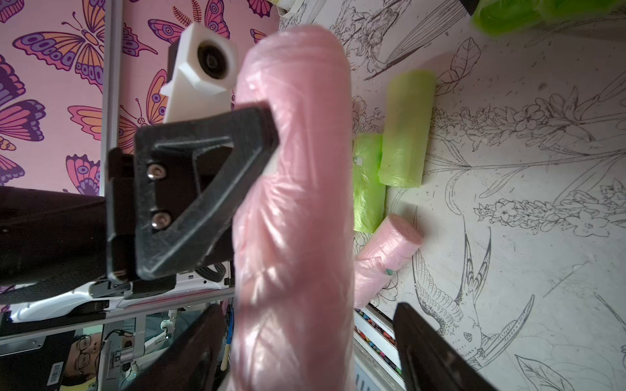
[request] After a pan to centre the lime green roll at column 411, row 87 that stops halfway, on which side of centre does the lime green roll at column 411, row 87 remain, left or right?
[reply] Right.
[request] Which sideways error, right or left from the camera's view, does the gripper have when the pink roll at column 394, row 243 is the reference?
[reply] Left.
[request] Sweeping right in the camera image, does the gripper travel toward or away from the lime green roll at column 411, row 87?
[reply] Toward.
